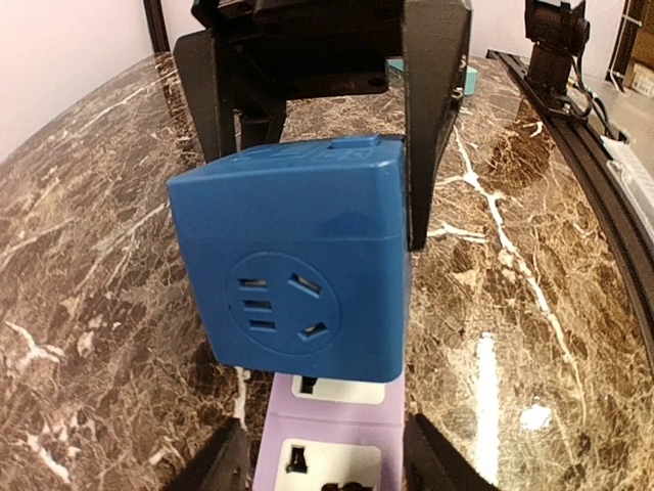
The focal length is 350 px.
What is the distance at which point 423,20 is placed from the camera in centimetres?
8.2

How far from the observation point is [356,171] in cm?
6.8

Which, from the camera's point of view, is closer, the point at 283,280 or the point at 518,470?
the point at 283,280

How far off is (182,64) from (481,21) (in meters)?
0.683

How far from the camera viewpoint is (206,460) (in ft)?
0.218

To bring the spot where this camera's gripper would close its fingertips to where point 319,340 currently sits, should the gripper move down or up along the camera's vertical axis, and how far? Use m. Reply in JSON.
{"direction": "up", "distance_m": 0.030}

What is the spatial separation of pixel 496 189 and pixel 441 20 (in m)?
0.197

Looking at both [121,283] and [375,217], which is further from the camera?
[121,283]

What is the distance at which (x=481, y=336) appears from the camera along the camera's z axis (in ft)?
0.537

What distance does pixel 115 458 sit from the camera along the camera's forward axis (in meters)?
0.123

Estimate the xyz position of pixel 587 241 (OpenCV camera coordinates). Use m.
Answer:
(0.197, -0.004, 0.205)

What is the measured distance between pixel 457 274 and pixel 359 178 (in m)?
0.146

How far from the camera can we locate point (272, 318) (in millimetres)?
88

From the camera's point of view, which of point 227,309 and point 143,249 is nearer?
point 227,309

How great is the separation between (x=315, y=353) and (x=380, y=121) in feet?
0.939

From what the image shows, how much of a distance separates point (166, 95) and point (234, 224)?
0.434 m

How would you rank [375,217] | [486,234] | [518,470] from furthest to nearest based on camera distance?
[486,234] > [518,470] > [375,217]

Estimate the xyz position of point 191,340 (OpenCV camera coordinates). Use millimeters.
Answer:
(-66, 48, 169)

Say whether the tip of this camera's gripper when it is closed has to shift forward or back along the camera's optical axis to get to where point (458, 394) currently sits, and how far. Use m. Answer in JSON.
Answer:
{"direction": "forward", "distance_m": 0.051}

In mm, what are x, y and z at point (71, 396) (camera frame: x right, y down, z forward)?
(-131, 79, 142)

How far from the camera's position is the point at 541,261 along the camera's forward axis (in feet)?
0.640

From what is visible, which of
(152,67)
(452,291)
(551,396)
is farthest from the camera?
(152,67)

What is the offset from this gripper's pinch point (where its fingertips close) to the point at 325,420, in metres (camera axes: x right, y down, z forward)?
(0.000, 0.006, 0.019)

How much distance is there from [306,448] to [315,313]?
0.056m

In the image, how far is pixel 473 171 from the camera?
0.863ft

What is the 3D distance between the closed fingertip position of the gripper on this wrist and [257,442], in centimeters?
5.8

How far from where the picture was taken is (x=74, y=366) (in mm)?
154
